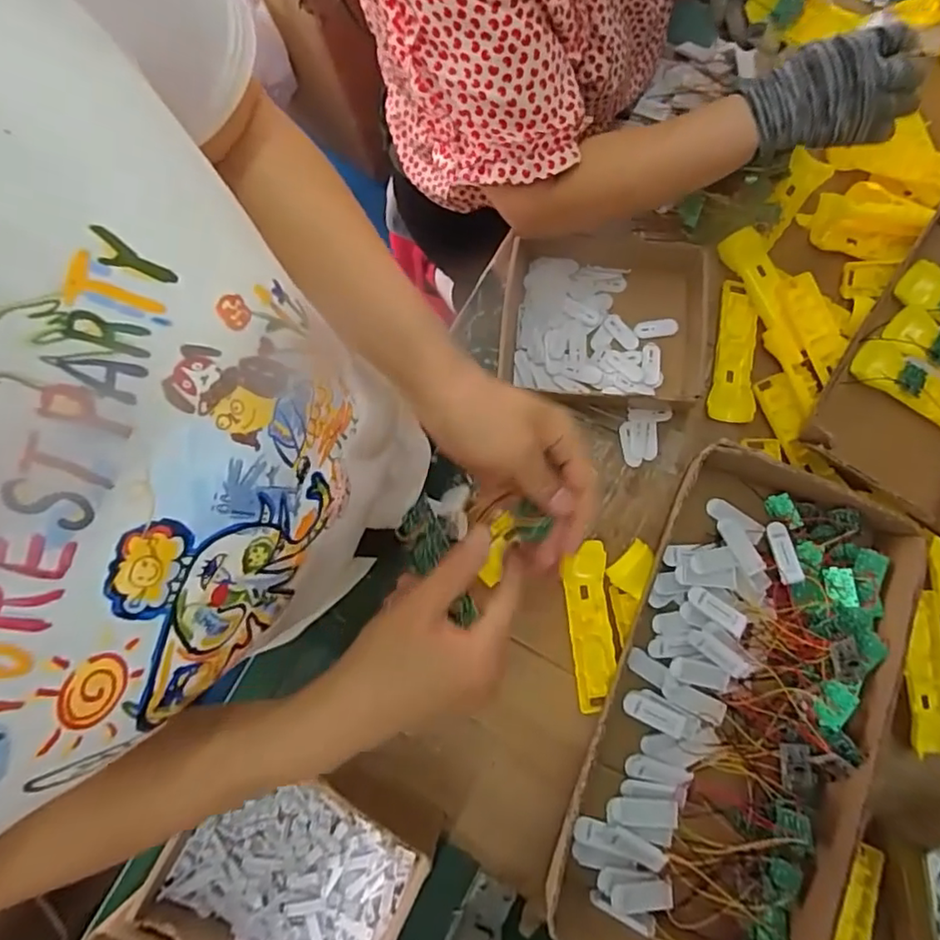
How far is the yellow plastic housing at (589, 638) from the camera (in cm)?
59.9
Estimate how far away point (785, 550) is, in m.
0.566
